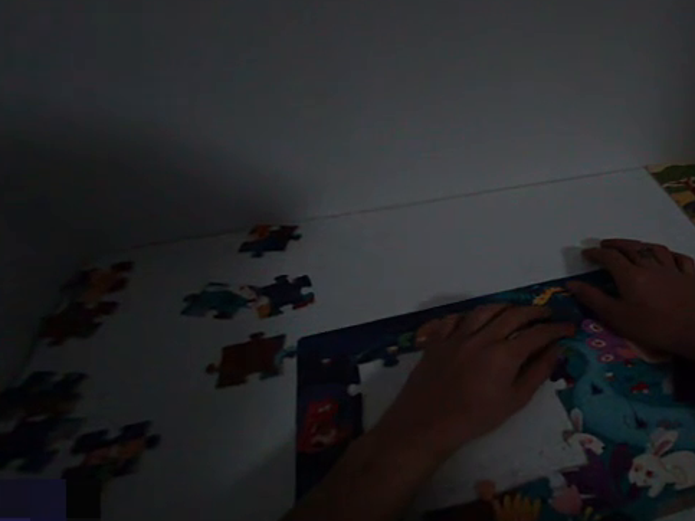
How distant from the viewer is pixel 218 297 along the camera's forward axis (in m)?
0.487

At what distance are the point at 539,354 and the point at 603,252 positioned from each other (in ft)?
0.439

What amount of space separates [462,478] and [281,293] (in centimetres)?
26.4

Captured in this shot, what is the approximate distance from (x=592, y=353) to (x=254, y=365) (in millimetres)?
263

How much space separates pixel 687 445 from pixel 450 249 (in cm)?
29.5

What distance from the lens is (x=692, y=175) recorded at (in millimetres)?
395

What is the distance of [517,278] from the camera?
1.234ft

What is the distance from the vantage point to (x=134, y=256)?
582mm

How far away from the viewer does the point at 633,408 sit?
25.6cm

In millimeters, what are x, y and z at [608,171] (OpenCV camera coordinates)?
(278, -138, 445)

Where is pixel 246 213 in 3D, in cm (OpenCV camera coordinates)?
(-9.6, -6.7, 57.2)

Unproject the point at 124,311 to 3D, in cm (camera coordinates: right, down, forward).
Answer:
(-17.9, 6.1, 51.7)

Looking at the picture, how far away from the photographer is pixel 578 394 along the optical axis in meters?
0.279

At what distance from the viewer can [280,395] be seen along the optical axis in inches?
14.93

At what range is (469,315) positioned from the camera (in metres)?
0.324

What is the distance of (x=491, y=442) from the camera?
28.2cm
